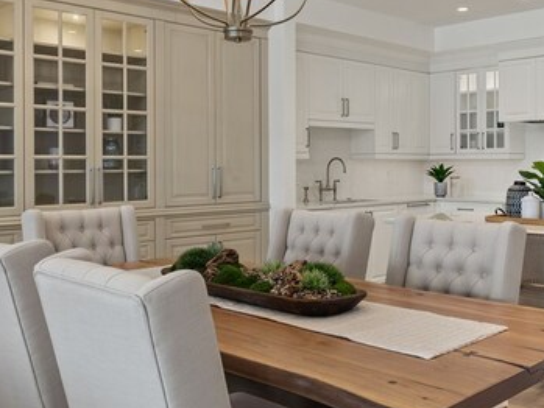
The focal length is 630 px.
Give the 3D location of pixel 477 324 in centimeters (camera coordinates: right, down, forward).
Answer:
(62, 36, 186)

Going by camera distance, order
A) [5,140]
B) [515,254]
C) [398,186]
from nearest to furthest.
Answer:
[515,254] → [5,140] → [398,186]

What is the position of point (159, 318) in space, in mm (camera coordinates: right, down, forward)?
(-207, 213, 1227)

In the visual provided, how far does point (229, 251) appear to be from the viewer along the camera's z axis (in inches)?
100

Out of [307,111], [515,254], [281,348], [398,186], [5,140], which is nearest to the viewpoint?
[281,348]

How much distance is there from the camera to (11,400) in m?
2.00

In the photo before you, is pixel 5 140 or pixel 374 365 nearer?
pixel 374 365

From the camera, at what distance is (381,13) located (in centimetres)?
570

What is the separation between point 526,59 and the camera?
5655 mm

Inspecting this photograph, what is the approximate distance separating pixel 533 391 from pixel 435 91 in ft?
13.1

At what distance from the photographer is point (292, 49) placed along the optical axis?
500 centimetres

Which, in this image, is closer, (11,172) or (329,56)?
(11,172)

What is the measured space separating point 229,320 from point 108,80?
268 cm

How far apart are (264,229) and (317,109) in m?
1.21

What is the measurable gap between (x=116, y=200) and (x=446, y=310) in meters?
2.78

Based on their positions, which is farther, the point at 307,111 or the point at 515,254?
the point at 307,111

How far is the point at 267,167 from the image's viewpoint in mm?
5049

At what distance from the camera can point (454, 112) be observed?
21.0 feet

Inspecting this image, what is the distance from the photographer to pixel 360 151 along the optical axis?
6187mm

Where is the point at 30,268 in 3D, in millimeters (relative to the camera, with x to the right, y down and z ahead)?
(-643, 170, 1783)

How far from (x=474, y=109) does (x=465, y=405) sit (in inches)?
214

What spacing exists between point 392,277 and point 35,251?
1439 mm

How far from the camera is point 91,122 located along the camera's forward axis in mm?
4148
